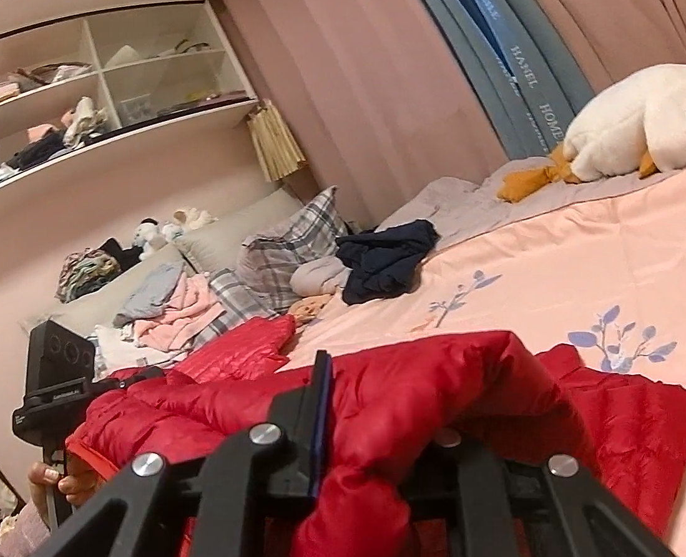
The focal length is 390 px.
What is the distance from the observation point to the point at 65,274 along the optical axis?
132.5 centimetres

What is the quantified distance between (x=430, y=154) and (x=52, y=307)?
1830mm

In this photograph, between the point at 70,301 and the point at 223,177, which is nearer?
the point at 70,301

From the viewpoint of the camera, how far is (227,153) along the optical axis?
2.040 metres

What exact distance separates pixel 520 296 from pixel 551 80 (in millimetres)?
1052

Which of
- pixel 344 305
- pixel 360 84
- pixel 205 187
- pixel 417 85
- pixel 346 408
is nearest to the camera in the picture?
pixel 346 408

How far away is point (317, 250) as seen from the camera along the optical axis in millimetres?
1654

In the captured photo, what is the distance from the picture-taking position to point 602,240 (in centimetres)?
63.1

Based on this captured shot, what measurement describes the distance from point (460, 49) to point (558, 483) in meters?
1.627

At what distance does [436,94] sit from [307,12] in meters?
0.833

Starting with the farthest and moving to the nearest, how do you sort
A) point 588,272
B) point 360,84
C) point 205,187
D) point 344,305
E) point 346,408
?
point 205,187 → point 360,84 → point 344,305 → point 588,272 → point 346,408

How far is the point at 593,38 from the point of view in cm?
97.3

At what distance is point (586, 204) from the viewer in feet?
2.273

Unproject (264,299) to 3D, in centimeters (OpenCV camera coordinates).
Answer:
(-29.4, 7.8, 143.3)

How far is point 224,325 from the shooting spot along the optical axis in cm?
122.6

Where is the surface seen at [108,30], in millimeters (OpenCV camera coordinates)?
(-1298, -1334, 1476)

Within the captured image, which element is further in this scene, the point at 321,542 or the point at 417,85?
the point at 417,85

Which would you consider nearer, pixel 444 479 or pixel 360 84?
pixel 444 479

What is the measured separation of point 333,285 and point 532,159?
0.925 metres

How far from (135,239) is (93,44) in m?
1.062

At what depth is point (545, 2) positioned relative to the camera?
1.002 meters

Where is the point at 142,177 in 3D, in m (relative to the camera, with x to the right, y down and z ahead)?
(-1.020, -0.502, 1.710)

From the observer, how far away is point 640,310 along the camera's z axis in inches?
15.69
